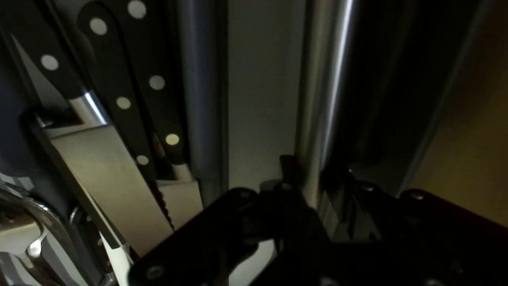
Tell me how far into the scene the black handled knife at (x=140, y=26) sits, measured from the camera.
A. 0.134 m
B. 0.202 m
A
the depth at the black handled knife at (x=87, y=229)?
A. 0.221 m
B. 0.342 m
A
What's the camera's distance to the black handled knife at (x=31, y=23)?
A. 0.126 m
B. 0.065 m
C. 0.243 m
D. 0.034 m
A
